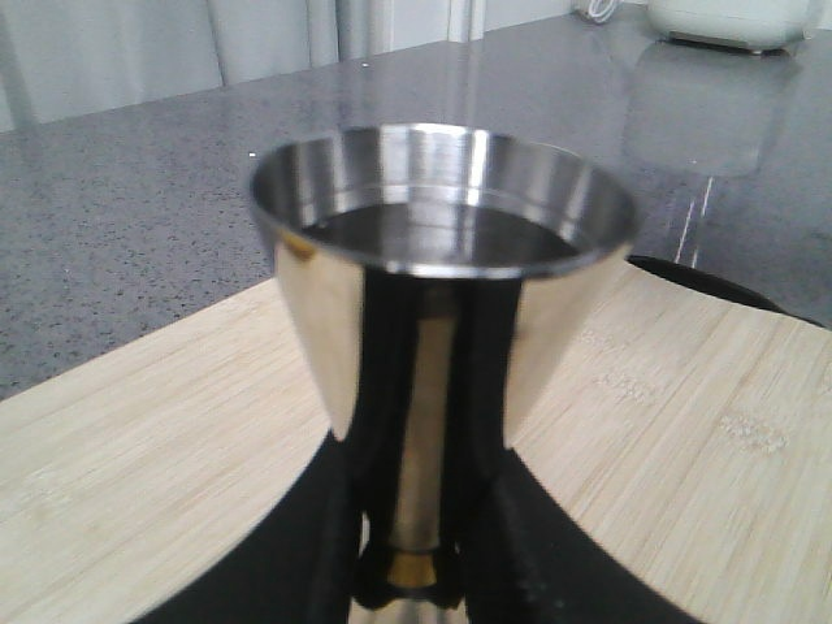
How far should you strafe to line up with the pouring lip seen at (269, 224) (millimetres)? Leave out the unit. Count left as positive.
+15
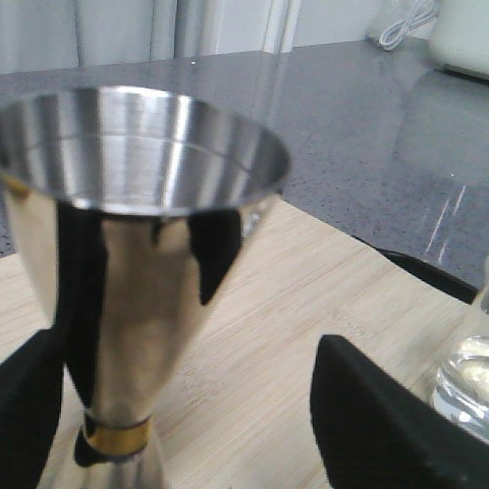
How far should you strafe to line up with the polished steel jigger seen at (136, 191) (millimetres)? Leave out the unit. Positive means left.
+10
